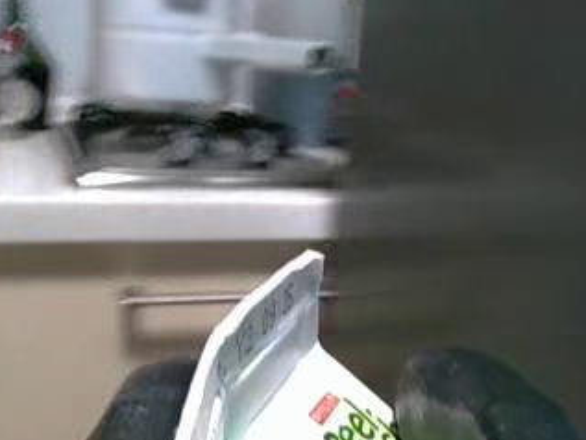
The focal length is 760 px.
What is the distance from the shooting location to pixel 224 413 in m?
0.084

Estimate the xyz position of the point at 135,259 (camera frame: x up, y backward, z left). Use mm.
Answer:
(-35, -654, 138)

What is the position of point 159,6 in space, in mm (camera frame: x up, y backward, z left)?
(243, -888, 154)

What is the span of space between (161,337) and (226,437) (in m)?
0.613

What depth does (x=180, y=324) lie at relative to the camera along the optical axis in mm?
685

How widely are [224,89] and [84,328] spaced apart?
0.391 meters

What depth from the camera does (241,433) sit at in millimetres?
89

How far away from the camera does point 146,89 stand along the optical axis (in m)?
0.901

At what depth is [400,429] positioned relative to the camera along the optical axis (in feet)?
0.322

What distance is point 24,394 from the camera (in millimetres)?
644

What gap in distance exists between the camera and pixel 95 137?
2.746 ft

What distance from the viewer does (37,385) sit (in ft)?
2.123

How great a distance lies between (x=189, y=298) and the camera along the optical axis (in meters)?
0.671

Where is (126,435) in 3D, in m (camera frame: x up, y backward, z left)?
(-0.020, -0.068, 0.016)
